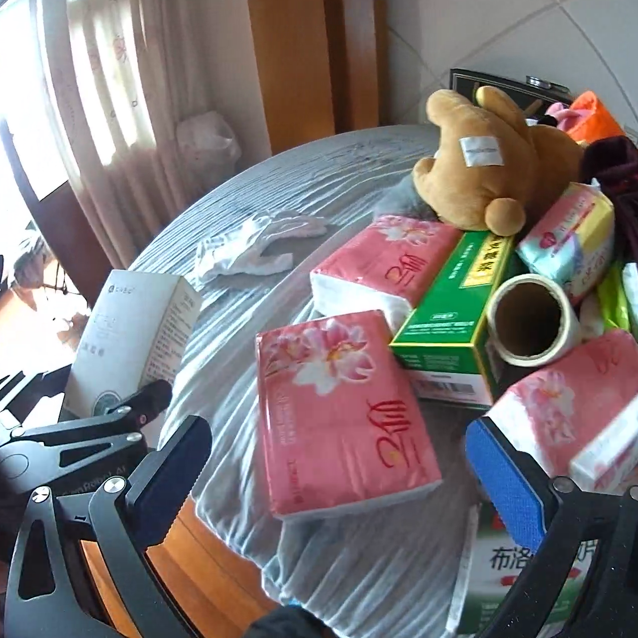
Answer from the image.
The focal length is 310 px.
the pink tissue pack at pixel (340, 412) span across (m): 0.085
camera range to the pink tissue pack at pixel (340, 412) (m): 0.154
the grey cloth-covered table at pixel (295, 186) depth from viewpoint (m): 0.434
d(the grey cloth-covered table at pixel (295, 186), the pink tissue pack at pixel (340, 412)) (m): 0.388
